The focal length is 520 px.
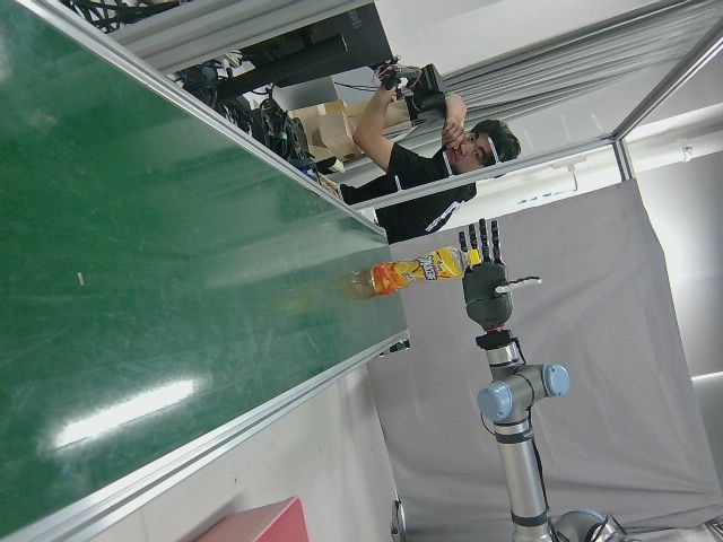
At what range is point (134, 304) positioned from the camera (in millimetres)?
302

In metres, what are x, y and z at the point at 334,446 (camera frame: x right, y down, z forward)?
(-0.065, 0.402, 1.192)

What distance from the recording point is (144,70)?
37.6cm

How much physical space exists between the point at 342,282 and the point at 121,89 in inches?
20.12

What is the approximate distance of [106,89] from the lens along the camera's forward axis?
1.076ft

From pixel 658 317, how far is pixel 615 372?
0.198 m

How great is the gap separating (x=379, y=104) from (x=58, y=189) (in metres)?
1.841

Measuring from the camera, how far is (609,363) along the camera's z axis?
4.987 ft

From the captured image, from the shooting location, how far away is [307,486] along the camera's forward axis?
3.252 ft

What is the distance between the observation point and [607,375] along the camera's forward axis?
152.0cm

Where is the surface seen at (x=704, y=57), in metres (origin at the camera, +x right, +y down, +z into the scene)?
(0.689, -0.432, 1.046)

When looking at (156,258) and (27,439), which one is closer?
(27,439)

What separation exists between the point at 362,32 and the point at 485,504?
135.4 centimetres

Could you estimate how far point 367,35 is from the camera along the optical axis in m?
1.180

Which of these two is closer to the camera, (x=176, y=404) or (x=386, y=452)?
(x=176, y=404)

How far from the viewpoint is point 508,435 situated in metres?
1.119

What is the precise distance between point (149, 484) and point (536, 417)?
1471 mm

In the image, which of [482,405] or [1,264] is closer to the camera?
[1,264]

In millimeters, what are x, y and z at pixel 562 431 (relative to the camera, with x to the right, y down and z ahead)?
(588, 477, 1541)

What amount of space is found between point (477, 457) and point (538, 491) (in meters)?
0.485

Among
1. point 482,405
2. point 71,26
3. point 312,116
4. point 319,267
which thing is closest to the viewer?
point 71,26

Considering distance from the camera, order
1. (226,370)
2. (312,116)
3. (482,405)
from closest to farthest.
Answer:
(226,370), (482,405), (312,116)

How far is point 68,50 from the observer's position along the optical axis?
30.1 centimetres
